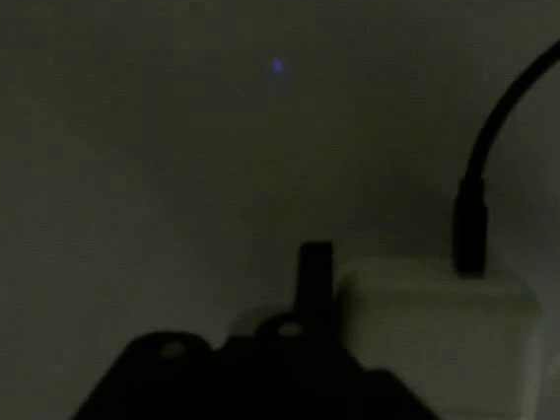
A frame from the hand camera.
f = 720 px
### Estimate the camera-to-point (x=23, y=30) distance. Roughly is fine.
7 inches

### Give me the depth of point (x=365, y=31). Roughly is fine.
7 inches

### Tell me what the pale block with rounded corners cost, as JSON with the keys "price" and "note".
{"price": null, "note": "The price can't be told from the photo."}

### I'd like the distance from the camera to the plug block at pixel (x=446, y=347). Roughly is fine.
6 inches

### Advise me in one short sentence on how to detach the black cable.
Grip the stiff end piece and pull it straight out rather than tugging on the thin cord.

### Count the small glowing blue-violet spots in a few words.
Just one spot.

